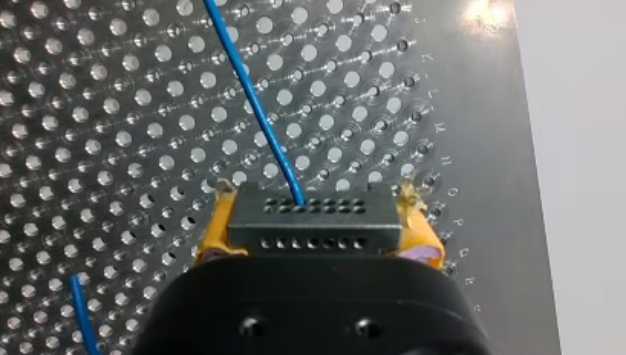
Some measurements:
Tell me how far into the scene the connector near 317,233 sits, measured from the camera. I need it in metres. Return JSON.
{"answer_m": 0.110}
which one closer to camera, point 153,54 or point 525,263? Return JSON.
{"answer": "point 153,54"}
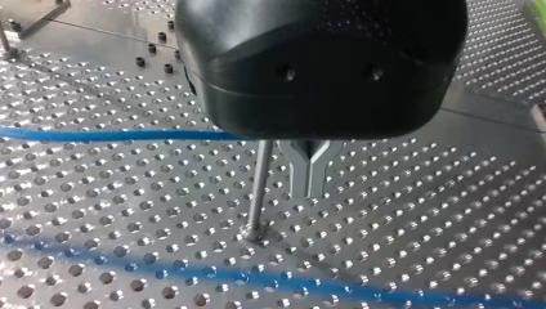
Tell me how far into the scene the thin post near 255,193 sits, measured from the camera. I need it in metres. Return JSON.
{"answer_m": 0.250}
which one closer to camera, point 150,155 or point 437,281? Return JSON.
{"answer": "point 437,281"}
